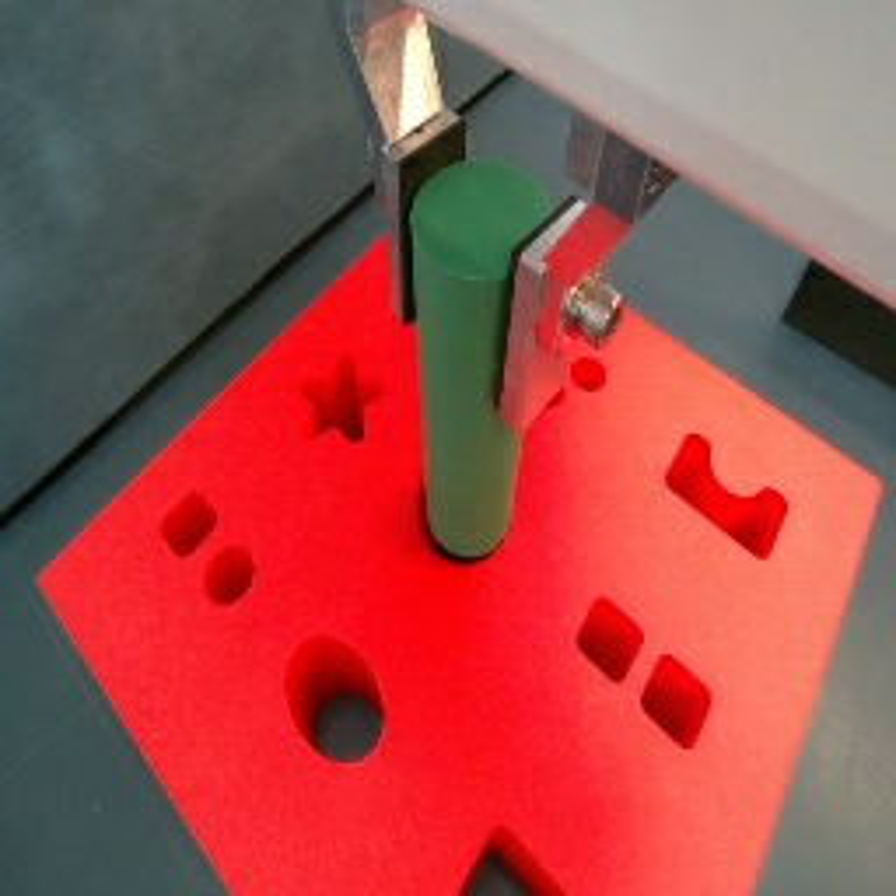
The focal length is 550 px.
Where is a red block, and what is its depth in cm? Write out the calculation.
Position in the image: (789, 649)
Edges: (115, 501), (801, 722)
Apparent size = √((801 - 115)² + (722 - 501)²) = 721 px
Real size ≈ 25.0 cm
Depth = focal length · real size / apparent size = 550 · 25.0 / 721 = 19.1 cm
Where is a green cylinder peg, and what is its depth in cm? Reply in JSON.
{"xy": [474, 386], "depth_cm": 13.9}
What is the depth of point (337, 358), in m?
0.244
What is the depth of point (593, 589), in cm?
19.4
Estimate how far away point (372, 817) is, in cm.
16.3
